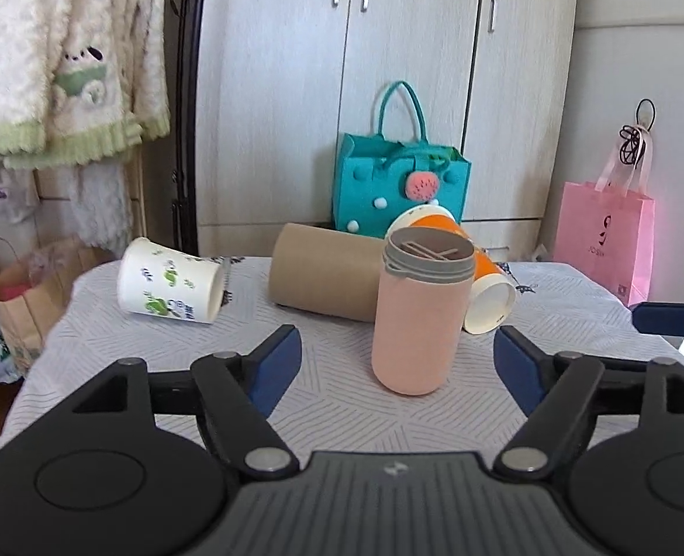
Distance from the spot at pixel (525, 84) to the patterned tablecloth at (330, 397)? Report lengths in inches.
44.2 inches
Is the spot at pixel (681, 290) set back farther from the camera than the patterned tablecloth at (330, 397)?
yes
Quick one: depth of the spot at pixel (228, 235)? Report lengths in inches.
42.0 inches
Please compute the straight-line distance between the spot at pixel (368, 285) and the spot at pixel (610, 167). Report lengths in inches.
35.5 inches
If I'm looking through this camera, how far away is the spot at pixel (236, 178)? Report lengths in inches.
39.8 inches
